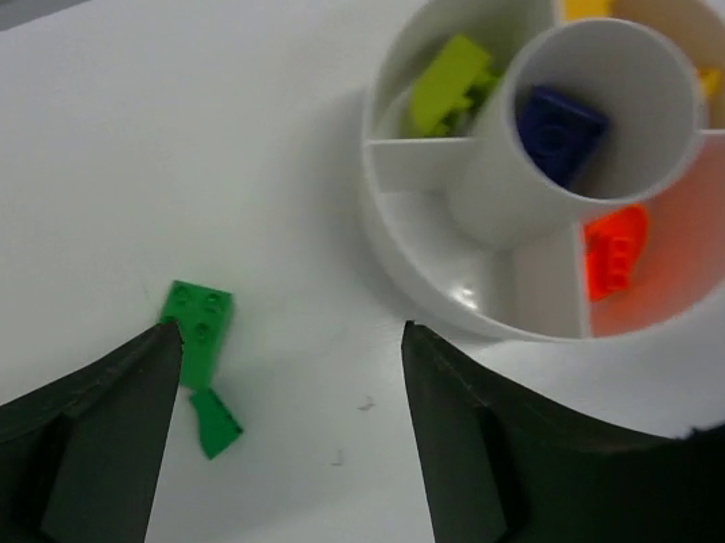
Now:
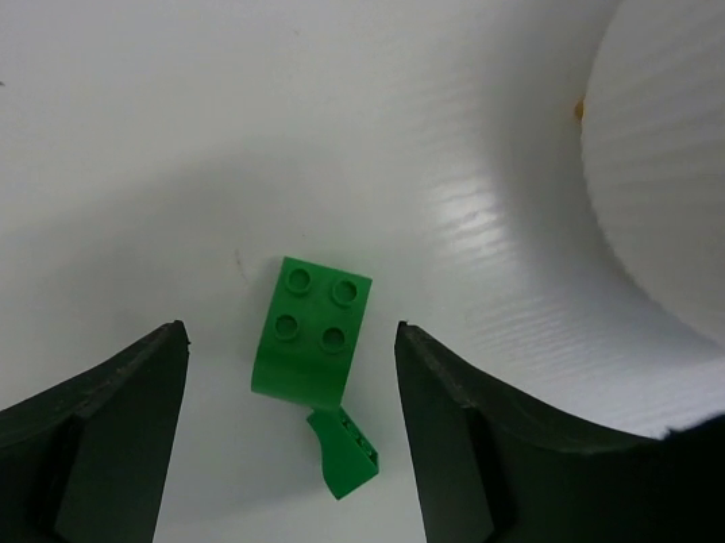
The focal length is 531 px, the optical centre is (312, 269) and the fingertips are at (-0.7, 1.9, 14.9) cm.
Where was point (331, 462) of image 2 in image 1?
[205, 431]
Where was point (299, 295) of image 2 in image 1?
[180, 304]
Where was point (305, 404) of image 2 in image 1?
[188, 387]
